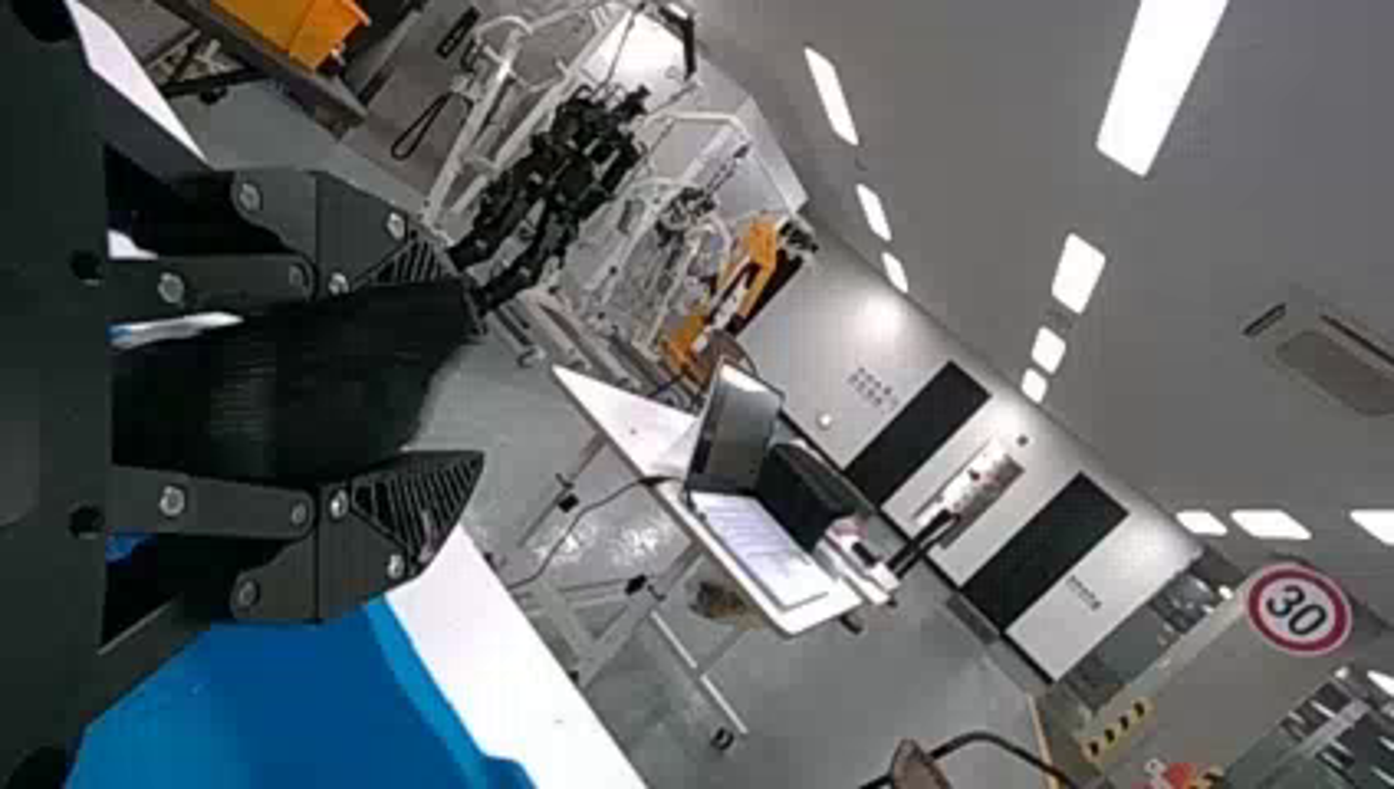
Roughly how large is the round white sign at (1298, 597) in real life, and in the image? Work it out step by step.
Real size ≈ 44.7 cm
Edges: (1298, 567), (1298, 652)
Apparent size = 652 − 567 = 85 px
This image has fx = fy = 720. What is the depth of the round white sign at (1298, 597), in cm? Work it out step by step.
Distance from the camera = focal length × real size ÷ apparent size = 720 × 44.7 ÷ 85 = 378.6 cm
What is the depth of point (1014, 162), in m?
4.359
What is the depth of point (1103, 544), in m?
8.478
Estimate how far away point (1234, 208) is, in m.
3.138
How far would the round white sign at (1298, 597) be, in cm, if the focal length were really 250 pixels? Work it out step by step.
Distance from the camera = focal length × real size ÷ apparent size = 250 × 44.7 ÷ 85 = 131.5 cm
